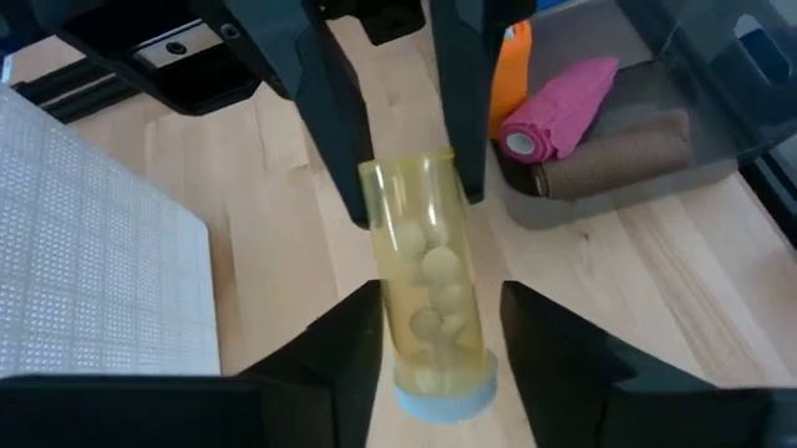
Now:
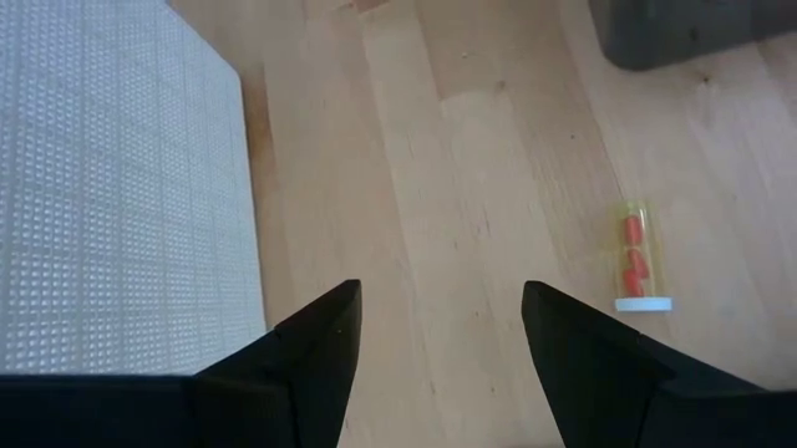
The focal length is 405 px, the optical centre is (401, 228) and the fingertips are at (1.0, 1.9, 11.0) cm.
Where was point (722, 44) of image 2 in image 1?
[594, 212]
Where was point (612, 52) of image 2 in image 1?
[515, 217]
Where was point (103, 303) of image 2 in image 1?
out of view
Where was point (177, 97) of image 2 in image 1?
[152, 264]
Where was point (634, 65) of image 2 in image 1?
[533, 226]
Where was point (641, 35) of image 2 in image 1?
[533, 210]
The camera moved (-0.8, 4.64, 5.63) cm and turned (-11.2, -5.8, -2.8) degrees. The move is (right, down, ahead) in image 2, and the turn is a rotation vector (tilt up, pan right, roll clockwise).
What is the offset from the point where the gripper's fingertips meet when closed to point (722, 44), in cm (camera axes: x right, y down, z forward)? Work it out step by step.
In image 1: (594, 212)
Lens distortion: small
Without the rotation = (594, 212) rotated by (11.2, 5.8, 2.8) degrees = (656, 139)
Parallax in y = 139 − 44 = 95 px
Pixels from centre = 139 − 228 = -89 px
Depth = (focal length × move down − pixels from centre × move ahead) / parallax = (405 × 4.64 − (-89) × 5.63) / 95 = (1879.2 − (-501.07)) / 95 = 2380.27 / 95 = 25.1 cm
Right of the camera ≈ 20.2 cm
Down from the camera ≈ -11.6 cm
Offset = (right, down, depth) − fingertips = (20.2, -11.6, 25.1) − (1.0, 1.9, 11.0) = (19.2, -13.5, 14.1) cm
Would the fingertips close on that exact spot? no
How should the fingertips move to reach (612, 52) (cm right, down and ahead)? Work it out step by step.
In image 1: (515, 217)
Lens distortion: small
Without the rotation = (515, 217) rotated by (11.2, 5.8, 2.8) degrees = (567, 141)
Parallax in y = 141 − 52 = 89 px
Pixels from centre = 141 − 228 = -87 px
Depth = (focal length × move down − pixels from centre × move ahead) / parallax = (405 × 4.64 − (-87) × 5.63) / 89 = (1879.2 − (-489.81)) / 89 = 2369.01 / 89 = 26.6 cm
Right of the camera ≈ 14.0 cm
Down from the camera ≈ -11.7 cm
Offset = (right, down, depth) − fingertips = (14.0, -11.7, 26.6) − (1.0, 1.9, 11.0) = (13.0, -13.6, 15.6) cm
Would the fingertips close on that exact spot? no
